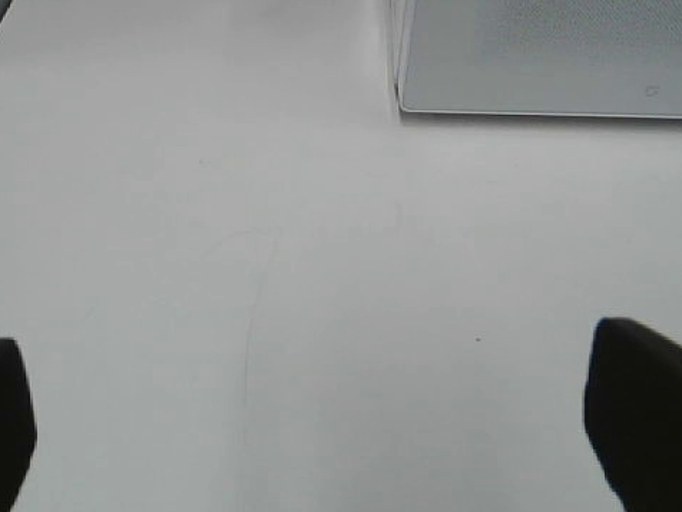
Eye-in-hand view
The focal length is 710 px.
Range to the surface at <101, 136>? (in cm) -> Roughly 52.6cm from the viewpoint.
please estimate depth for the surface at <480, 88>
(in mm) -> Somewhere near 515mm.
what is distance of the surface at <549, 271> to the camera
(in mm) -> 459mm.
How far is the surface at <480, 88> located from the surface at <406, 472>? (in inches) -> 11.1in or so.
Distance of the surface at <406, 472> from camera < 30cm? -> No
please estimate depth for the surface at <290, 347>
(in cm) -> Looks like 41.9cm.
